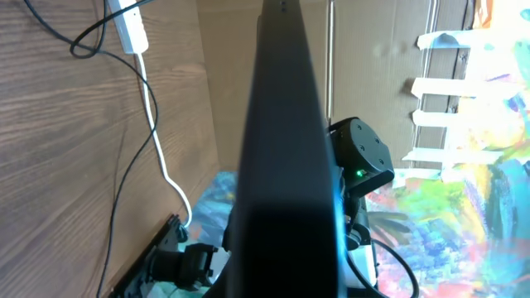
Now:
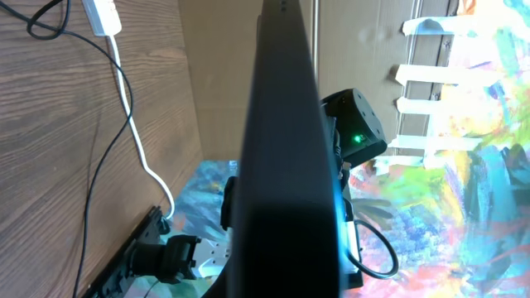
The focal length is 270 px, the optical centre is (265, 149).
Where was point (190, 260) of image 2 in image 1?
[208, 269]
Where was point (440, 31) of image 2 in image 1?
[456, 44]
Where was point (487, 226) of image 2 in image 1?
[511, 243]
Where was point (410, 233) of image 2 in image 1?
[428, 248]
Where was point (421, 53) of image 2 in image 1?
[437, 66]
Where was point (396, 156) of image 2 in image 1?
[412, 168]
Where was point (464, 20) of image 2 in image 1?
[481, 33]
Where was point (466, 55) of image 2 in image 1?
[484, 67]
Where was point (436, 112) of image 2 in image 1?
[454, 124]
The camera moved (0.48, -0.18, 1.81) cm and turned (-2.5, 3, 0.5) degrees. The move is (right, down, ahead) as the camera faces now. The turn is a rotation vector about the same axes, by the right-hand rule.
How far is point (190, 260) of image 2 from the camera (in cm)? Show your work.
Same point in image 1: (208, 269)
Lens distortion: small
Without the rotation = (208, 269) rotated by (2.5, -3, -0.5) degrees = (195, 257)
Shift in x = 195 − 190 = 5 px, too small to triangulate
Depth ≈ 52.1 cm
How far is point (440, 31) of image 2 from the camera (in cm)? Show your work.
Same point in image 1: (456, 44)
Lens distortion: small
Without the rotation = (456, 44) rotated by (2.5, -3, -0.5) degrees = (438, 33)
Shift in x = 438 − 440 = -2 px, too small to triangulate
Depth ≈ 84.2 cm
